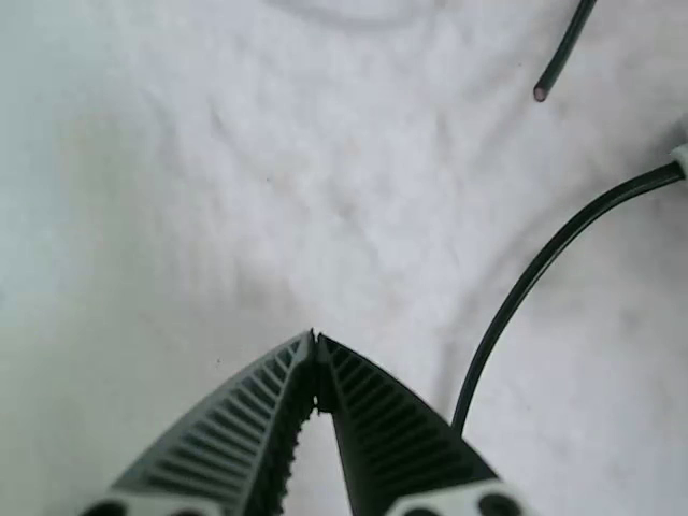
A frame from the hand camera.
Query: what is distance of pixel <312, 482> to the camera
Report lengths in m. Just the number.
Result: 0.159
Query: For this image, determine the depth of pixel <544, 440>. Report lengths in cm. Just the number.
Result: 14.4
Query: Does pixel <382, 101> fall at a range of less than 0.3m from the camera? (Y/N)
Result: Y
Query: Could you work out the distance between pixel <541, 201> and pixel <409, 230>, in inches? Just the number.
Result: 1.6
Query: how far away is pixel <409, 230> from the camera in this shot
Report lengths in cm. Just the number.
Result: 15.2
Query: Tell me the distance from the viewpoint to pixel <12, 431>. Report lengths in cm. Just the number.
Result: 18.3
